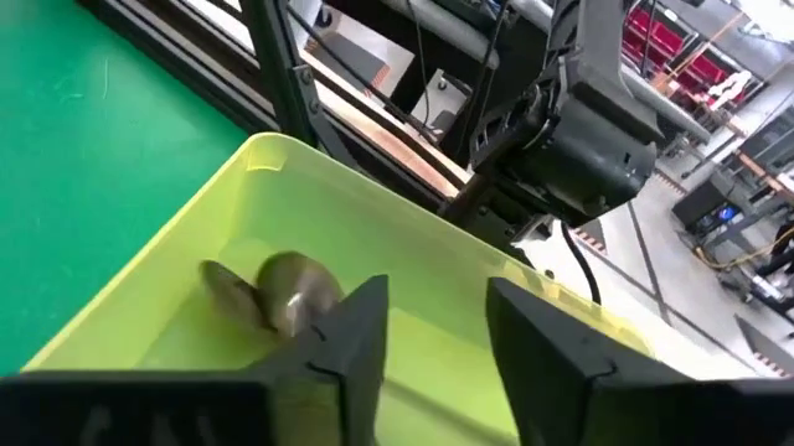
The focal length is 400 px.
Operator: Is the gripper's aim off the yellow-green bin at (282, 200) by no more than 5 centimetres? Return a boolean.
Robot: false
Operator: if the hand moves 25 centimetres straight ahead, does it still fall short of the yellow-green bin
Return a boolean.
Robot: false
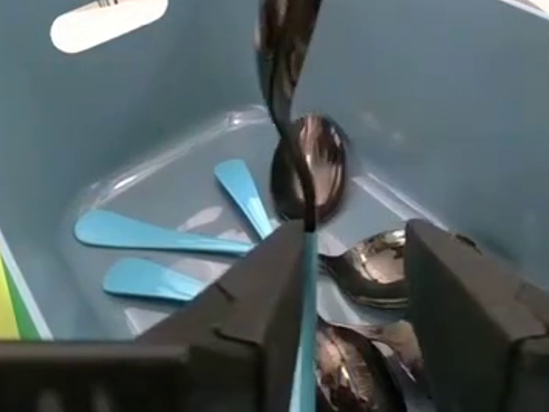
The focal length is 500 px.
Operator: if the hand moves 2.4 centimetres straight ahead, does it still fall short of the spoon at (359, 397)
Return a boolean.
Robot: true
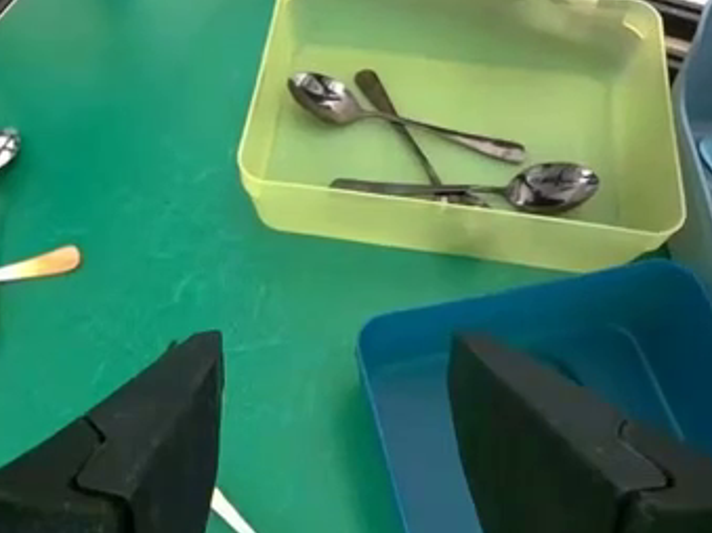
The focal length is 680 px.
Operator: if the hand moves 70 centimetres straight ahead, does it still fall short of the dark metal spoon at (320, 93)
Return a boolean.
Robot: false
